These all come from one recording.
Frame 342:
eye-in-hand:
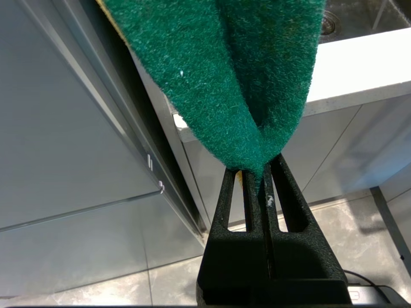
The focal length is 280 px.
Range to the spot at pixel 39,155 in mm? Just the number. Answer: 292
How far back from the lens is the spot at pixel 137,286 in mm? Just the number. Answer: 1058
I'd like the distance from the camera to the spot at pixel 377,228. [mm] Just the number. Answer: 1055
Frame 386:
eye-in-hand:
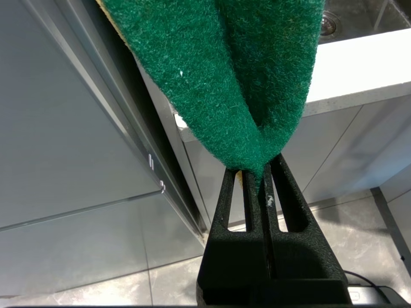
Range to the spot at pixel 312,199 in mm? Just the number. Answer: 1048
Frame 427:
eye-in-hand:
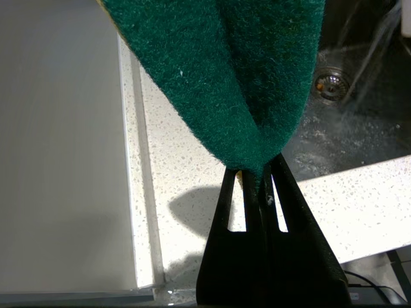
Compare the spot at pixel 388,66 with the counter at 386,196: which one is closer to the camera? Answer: counter at 386,196
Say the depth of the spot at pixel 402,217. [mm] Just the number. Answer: 296
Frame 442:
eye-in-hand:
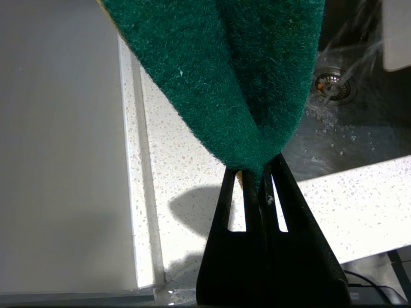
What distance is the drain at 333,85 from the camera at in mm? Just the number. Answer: 670
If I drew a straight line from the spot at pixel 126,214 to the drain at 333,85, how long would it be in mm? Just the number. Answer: 601
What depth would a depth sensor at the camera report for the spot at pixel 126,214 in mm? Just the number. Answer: 282
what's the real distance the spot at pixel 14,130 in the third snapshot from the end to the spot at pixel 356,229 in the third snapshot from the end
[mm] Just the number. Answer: 1163
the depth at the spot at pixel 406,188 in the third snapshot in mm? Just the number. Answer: 319
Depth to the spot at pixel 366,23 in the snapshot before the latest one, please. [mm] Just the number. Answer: 658
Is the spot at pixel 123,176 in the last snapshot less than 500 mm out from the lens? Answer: yes
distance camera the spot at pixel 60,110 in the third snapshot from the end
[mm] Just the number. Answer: 240
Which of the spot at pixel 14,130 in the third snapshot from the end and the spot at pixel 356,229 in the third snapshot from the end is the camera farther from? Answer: spot at pixel 356,229 in the third snapshot from the end
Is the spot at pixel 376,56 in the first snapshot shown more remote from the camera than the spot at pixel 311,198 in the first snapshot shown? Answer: no
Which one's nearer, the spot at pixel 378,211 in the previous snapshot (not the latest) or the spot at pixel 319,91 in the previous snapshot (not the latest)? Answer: spot at pixel 378,211 in the previous snapshot (not the latest)
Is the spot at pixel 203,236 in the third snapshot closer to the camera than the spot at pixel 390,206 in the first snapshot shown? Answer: yes
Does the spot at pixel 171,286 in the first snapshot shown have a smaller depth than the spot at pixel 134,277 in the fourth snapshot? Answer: no
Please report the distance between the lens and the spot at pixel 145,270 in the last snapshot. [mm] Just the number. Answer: 265
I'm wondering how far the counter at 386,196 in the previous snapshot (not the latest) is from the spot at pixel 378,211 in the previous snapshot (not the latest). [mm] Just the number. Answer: 25
